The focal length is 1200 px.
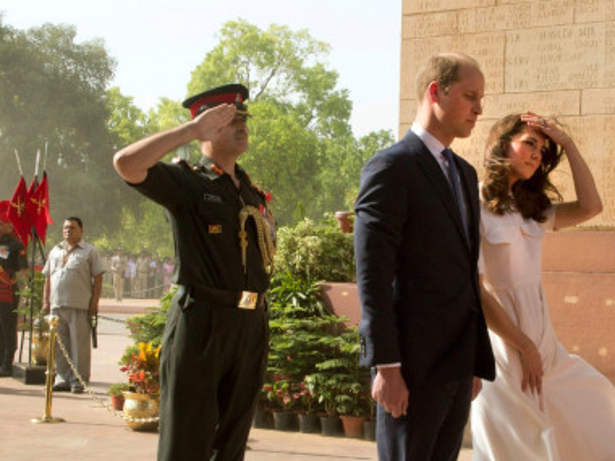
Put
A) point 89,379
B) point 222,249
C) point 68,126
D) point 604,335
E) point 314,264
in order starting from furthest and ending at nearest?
point 68,126 > point 89,379 > point 314,264 > point 604,335 > point 222,249

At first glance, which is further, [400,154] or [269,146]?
[269,146]

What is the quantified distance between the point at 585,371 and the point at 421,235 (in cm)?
108

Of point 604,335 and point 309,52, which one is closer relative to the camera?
point 604,335

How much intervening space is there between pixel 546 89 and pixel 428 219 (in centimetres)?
563

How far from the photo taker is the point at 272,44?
201 feet

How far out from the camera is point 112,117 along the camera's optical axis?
196 feet

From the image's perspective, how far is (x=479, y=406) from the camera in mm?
4433

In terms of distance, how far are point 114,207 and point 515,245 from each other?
55.3m

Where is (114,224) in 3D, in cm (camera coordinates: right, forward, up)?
(-959, 5948, 31)

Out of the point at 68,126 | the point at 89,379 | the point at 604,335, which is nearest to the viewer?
the point at 604,335

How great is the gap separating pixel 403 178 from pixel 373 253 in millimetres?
271

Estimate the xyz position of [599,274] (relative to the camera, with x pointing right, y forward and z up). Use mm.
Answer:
(2199, 9034, -330)

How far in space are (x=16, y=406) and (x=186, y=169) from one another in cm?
715

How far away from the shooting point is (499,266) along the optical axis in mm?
4477

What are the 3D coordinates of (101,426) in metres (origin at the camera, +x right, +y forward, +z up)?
(-1.77, 10.17, -1.67)

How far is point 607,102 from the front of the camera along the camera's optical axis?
9.00 metres

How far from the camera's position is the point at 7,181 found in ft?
181

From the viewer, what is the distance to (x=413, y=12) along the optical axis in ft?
32.7

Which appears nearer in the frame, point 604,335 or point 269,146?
point 604,335

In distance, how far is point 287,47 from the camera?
202 ft

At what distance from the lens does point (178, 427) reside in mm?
4769

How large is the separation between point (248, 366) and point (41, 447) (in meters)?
4.33
